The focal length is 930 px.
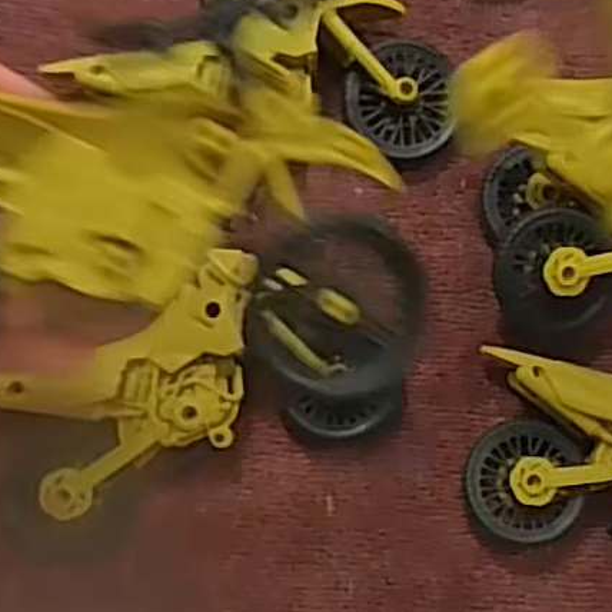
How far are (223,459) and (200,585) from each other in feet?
0.123

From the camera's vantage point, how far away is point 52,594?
0.887ft

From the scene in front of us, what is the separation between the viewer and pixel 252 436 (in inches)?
11.03

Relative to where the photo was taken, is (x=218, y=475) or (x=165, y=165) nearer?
(x=165, y=165)

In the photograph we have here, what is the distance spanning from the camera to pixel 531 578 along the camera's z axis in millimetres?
274

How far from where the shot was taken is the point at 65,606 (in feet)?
0.885

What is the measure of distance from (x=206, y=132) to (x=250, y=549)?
140mm

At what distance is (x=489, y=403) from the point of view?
284 mm

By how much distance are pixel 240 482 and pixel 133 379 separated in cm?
4.4

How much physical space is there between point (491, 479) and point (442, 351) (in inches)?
1.69

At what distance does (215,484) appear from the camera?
0.277m

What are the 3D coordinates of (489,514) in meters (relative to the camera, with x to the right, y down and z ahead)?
(0.055, 0.062, 0.268)

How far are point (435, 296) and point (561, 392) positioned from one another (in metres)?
0.051

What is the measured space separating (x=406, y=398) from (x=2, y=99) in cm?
15.0

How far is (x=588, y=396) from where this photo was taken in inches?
10.57

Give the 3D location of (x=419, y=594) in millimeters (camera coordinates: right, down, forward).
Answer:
(35, 88, 276)

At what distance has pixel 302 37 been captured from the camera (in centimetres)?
28.5

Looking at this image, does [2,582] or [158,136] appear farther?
[2,582]

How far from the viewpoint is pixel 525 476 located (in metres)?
0.264

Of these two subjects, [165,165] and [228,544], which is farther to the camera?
[228,544]

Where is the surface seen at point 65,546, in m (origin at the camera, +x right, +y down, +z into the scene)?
(-0.069, 0.070, 0.272)
